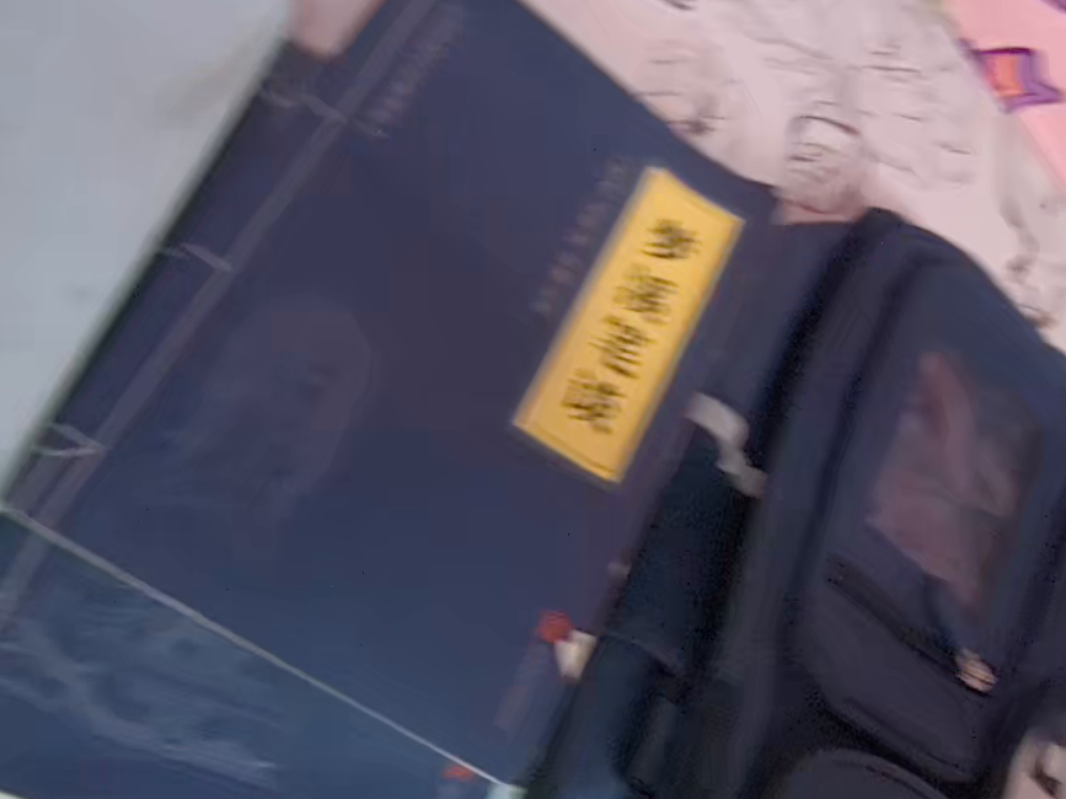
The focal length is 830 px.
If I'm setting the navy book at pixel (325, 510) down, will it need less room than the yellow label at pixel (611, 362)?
no
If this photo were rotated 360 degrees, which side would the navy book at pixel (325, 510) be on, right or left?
left
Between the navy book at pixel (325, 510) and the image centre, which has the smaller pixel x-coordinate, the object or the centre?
the object
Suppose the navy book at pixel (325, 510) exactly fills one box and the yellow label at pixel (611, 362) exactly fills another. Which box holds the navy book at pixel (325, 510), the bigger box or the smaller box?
the bigger box
